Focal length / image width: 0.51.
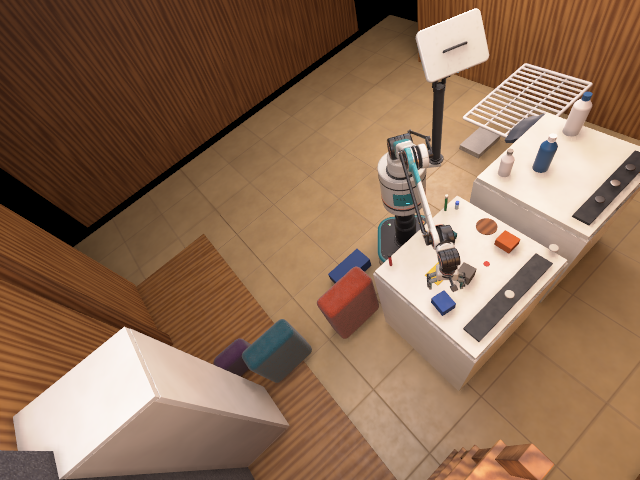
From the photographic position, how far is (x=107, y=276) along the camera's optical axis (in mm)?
3040

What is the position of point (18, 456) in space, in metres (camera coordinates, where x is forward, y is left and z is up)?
(1.066, 0.948, -0.681)

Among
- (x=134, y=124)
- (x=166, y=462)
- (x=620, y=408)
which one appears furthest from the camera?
(x=134, y=124)

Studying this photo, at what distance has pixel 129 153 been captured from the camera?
13.057 ft

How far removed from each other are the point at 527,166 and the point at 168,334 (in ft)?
10.158

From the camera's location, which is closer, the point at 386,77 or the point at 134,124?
the point at 134,124

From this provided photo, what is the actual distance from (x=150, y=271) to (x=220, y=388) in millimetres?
2191

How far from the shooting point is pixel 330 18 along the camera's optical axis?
4.620m

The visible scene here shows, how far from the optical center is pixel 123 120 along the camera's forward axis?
3.742 m

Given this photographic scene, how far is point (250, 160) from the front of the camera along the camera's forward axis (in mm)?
4074

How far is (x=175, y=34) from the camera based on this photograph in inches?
141.22

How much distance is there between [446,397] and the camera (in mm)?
2287

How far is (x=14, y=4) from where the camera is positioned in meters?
2.760

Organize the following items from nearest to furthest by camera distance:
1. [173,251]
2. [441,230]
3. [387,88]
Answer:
1. [441,230]
2. [173,251]
3. [387,88]

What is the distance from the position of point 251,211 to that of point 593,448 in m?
3.232

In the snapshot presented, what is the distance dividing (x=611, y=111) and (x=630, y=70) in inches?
14.88

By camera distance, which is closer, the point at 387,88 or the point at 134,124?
the point at 134,124

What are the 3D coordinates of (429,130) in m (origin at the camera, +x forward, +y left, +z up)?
(3.609, -1.165, 1.165)

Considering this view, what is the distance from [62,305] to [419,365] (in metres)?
2.390

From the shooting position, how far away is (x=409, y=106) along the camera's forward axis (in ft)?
12.735

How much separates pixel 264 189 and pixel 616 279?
3150 mm

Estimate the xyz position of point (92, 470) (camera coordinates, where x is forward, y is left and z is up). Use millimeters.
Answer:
(1213, 814, -825)

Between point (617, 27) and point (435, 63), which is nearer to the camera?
point (435, 63)
